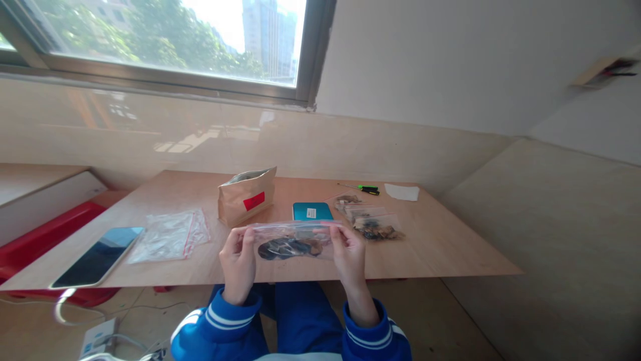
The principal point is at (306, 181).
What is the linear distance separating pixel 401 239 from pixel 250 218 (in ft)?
1.64

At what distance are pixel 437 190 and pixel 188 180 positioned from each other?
1.25m

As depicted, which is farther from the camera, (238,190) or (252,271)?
(238,190)

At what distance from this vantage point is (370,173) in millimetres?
772

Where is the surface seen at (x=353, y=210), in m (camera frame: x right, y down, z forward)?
(0.169, 0.135, 0.570)

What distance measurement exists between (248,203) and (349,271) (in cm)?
31.8

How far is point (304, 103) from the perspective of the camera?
0.54 metres

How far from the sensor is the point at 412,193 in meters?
0.75

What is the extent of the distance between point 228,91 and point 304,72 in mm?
251

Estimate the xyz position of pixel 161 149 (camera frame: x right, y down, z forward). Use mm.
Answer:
(-1787, -532, 1979)

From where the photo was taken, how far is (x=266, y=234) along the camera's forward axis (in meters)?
0.29

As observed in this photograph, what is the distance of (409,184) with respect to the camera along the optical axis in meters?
0.84

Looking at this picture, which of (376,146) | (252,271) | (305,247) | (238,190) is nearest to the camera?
(252,271)

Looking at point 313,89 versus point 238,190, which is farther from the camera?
point 313,89

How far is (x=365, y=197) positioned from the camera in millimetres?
678

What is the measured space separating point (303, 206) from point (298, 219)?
0.199 feet

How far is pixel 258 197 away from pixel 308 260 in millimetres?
262

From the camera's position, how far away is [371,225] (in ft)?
1.71

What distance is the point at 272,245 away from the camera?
0.28 m

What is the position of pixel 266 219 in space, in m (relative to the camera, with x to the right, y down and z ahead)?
(-0.134, 0.170, 0.537)

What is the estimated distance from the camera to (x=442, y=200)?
36.45 inches

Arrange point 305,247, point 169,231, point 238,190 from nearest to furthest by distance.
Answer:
1. point 305,247
2. point 238,190
3. point 169,231
